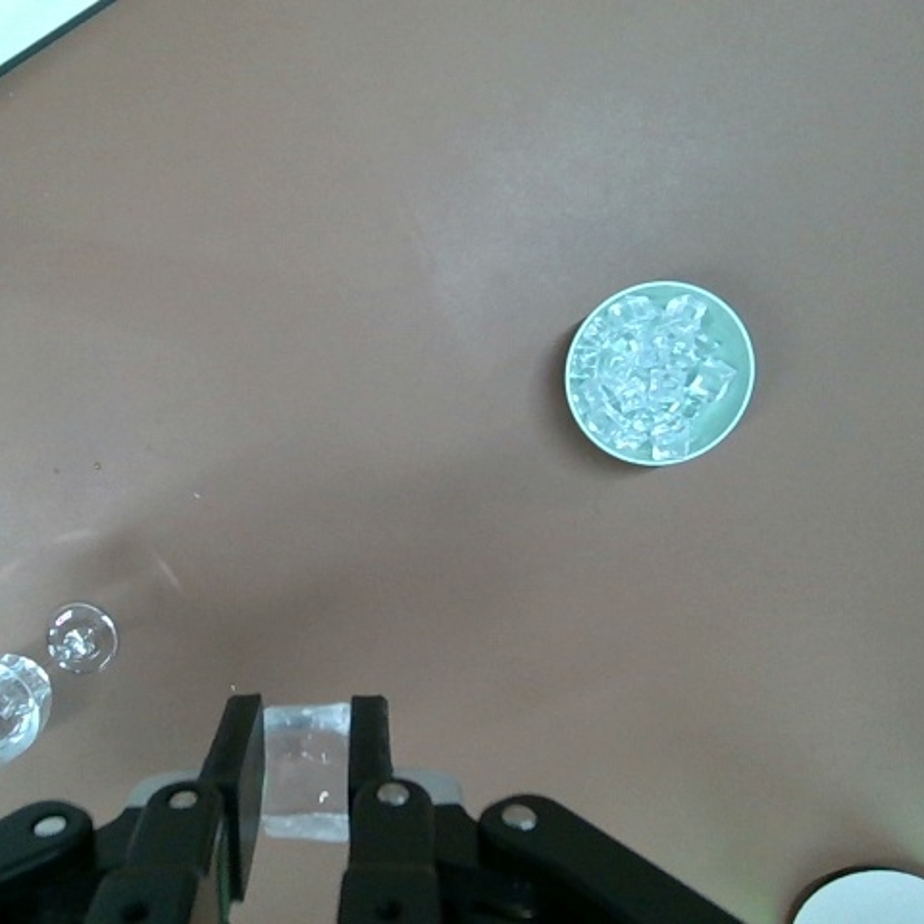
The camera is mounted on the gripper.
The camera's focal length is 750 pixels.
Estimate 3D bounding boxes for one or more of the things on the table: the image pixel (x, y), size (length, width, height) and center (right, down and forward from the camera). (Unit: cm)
1. mint green bowl: [720, 322], [13.4, 13.3, 5.2], [14.3, -6.8, 59.5] cm

